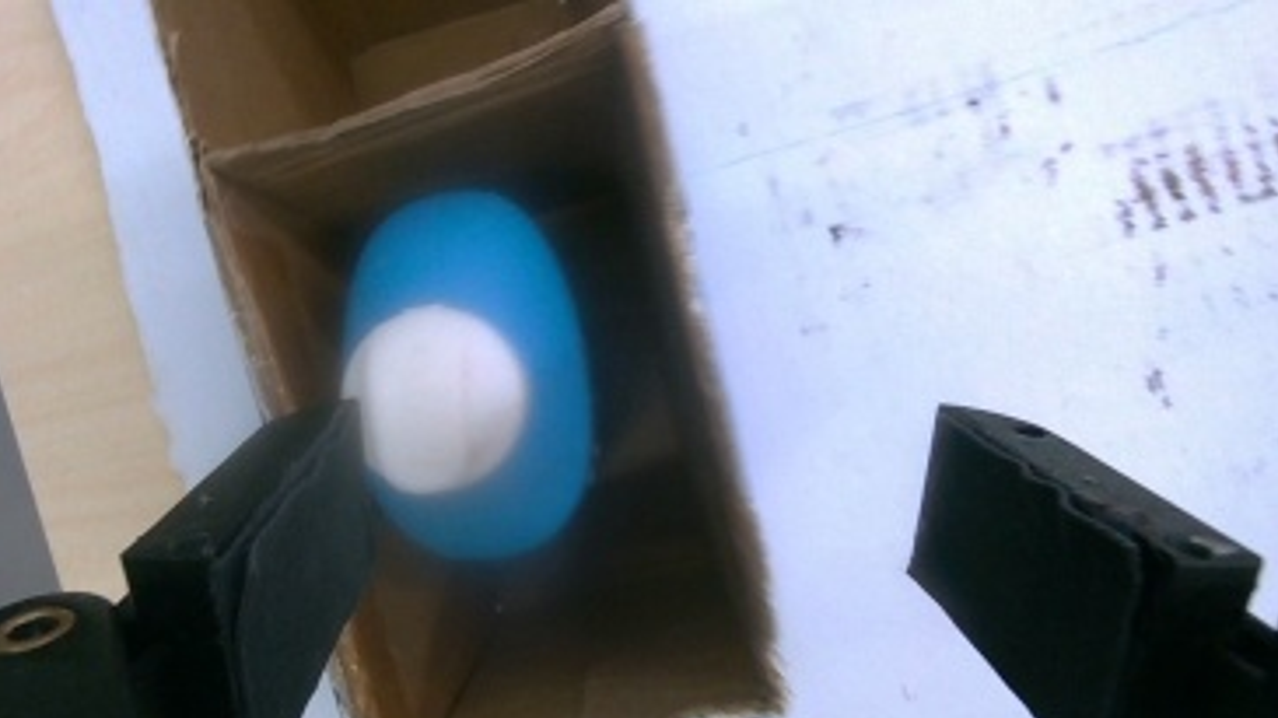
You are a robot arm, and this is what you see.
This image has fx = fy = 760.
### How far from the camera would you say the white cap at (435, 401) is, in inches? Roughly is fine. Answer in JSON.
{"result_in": 5}

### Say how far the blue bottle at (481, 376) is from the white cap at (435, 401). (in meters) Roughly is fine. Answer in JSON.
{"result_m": 0.01}

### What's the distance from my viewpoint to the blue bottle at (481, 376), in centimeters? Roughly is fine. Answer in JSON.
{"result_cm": 13}

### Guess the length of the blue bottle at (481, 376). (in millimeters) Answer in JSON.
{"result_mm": 81}

